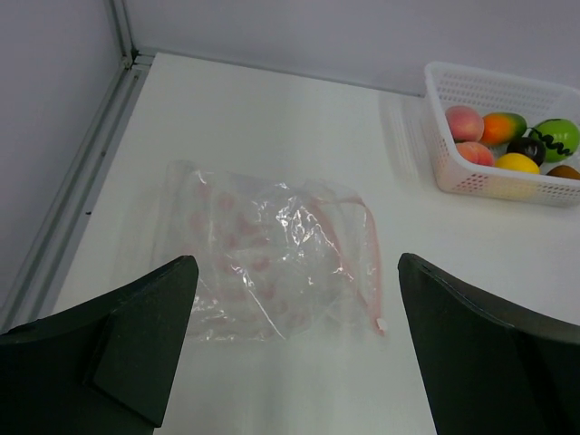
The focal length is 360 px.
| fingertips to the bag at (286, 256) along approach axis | 0.197 meters |
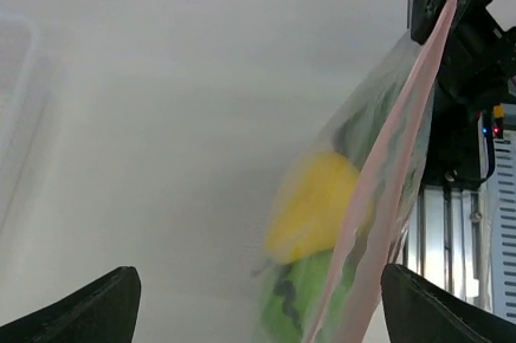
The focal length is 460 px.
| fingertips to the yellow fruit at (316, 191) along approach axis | 0.132 meters |
